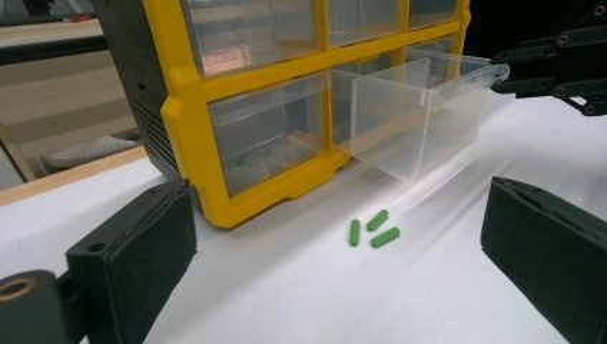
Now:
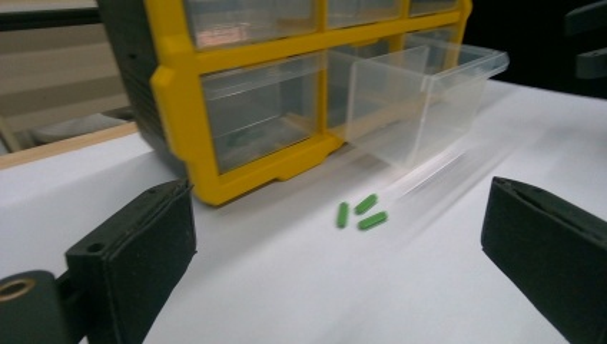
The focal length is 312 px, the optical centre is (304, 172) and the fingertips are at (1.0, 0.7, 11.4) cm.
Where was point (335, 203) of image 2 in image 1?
[346, 220]
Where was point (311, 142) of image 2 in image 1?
[319, 159]
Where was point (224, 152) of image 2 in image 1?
[233, 174]
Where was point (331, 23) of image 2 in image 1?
[333, 42]
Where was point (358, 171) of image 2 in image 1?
[366, 186]
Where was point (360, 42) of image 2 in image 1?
[361, 58]
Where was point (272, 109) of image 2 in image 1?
[278, 128]
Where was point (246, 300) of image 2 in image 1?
[261, 325]
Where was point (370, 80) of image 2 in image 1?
[372, 96]
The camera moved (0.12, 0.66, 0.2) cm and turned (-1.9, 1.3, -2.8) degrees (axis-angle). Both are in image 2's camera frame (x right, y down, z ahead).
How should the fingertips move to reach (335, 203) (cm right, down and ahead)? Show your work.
Same point in image 1: (346, 220)
Lens distortion: small
With the camera's turn undone = (346, 220) rotated by (1.9, -1.3, 2.8) degrees = (337, 211)
Shift in y = 211 - 203 = 8 px, too small to triangulate
Depth by eye ≈ 25.9 cm
Right of the camera = (x - centre x) * depth / focal length = (335 - 304) * 25.9 / 312 = 2.6 cm
Down from the camera = (y - centre y) * depth / focal length = (203 - 172) * 25.9 / 312 = 2.6 cm
Offset = (right, down, depth) - fingertips = (2.6, 2.6, 25.9) - (1.0, 0.7, 11.4) = (1.6, 1.9, 14.5) cm
Is that point where the fingertips would close? no
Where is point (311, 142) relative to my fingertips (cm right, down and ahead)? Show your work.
Same point in image 1: (319, 159)
Lens distortion: small
With the camera's turn undone = (319, 159) rotated by (1.9, -1.3, 2.8) degrees = (313, 149)
Shift in y = 149 - 142 = 7 px, too small to triangulate
Depth by eye ≈ 30.0 cm
Right of the camera = (x - centre x) * depth / focal length = (311 - 304) * 30.0 / 312 = 0.7 cm
Down from the camera = (y - centre y) * depth / focal length = (142 - 172) * 30.0 / 312 = -2.9 cm
Offset = (right, down, depth) - fingertips = (0.7, -2.9, 30.0) - (1.0, 0.7, 11.4) = (-0.3, -3.6, 18.6) cm
Is that point where the fingertips would close? no
